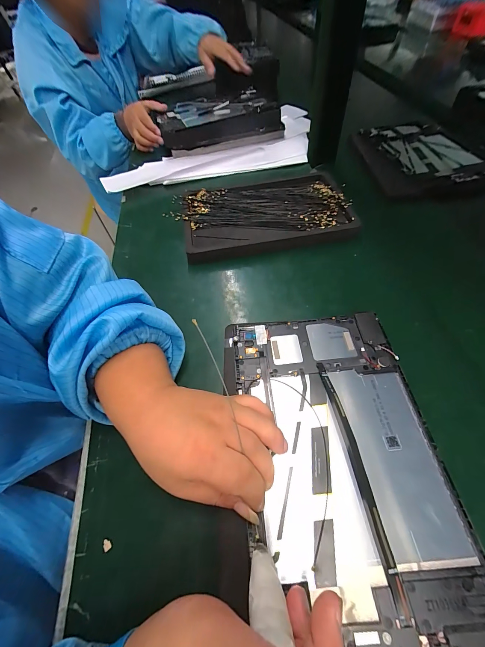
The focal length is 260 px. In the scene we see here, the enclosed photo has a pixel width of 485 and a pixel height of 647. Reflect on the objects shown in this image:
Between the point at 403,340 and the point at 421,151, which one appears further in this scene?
the point at 421,151

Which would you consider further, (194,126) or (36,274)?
(194,126)

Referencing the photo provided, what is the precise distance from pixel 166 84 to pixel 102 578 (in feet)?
3.340

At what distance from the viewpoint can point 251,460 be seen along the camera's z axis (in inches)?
7.05

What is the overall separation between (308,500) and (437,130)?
0.646 m

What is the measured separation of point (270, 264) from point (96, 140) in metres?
0.578

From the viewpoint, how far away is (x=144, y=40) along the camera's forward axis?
29.08 inches

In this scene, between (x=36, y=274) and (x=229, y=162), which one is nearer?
(x=36, y=274)

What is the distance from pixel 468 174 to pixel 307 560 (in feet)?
1.826

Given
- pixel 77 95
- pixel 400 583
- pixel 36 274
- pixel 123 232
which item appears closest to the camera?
pixel 400 583

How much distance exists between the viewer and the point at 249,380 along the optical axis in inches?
9.67

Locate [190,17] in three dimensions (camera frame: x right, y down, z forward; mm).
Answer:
(-105, -624, 540)

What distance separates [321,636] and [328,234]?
14.45 inches

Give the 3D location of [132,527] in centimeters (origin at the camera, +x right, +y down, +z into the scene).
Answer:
(-8.8, 16.4, 21.2)

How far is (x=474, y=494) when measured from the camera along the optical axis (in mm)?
206

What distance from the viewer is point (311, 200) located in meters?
0.398

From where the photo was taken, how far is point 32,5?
2.020 ft

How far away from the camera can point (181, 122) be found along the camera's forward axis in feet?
1.774

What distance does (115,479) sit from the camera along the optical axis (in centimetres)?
23.3

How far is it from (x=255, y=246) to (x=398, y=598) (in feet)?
1.134

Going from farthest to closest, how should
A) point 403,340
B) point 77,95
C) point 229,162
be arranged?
1. point 77,95
2. point 229,162
3. point 403,340

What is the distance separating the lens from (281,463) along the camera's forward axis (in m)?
0.208

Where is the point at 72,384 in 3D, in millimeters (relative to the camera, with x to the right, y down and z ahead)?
(-125, 45, 194)
